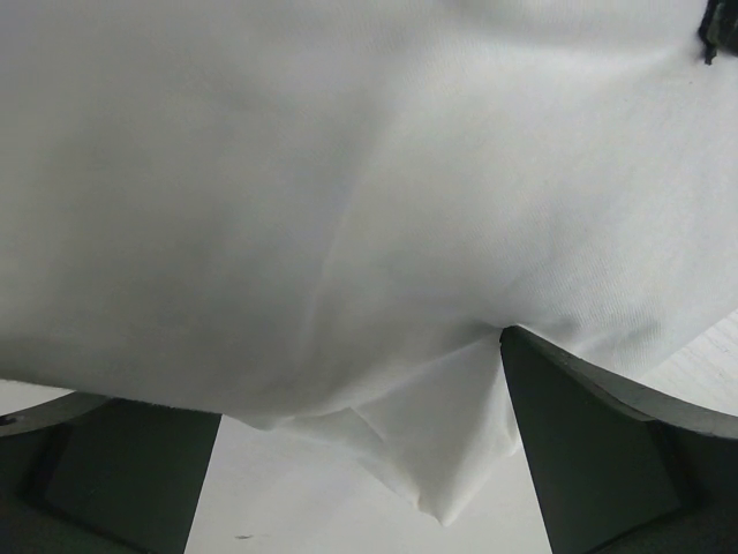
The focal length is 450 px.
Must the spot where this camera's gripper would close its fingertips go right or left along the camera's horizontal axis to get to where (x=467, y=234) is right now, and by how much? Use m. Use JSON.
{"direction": "right", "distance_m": 0.033}

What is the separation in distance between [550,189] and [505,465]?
0.121 meters

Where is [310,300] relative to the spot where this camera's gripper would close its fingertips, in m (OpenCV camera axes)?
(-0.018, -0.012, -0.005)

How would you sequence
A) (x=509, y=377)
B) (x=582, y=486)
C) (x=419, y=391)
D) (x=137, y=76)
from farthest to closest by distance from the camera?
(x=419, y=391)
(x=509, y=377)
(x=137, y=76)
(x=582, y=486)

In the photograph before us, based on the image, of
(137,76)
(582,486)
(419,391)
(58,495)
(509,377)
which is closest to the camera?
(58,495)

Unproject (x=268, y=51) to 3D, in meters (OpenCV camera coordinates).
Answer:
(-0.028, -0.062, 0.120)

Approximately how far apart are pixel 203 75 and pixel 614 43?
0.375 ft

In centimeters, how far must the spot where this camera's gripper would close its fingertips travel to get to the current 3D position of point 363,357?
1.0

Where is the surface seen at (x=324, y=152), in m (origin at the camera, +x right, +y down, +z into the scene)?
(-0.013, -0.038, 0.130)

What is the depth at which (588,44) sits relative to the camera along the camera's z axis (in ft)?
0.412

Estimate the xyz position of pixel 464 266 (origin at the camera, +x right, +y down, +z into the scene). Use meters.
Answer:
(0.030, -0.006, 0.147)

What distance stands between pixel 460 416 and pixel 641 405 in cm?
9.2

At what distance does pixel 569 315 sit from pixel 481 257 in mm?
38

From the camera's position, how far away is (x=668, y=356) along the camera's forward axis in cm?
17.2

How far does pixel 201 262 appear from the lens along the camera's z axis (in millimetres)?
131

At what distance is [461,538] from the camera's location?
218 mm

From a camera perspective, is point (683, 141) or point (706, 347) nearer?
point (683, 141)

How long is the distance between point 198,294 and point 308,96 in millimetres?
65

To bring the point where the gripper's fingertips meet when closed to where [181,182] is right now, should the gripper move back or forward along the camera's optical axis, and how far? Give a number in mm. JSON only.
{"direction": "back", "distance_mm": 22}

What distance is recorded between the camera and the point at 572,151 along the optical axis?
0.143 metres

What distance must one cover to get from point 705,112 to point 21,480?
18.8cm

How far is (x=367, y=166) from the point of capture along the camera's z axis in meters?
0.135

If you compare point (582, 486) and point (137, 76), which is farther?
point (137, 76)

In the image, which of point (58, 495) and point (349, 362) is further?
point (349, 362)

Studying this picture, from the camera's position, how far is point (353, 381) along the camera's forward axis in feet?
0.518

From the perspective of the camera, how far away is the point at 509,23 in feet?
0.396

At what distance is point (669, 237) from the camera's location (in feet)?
0.505
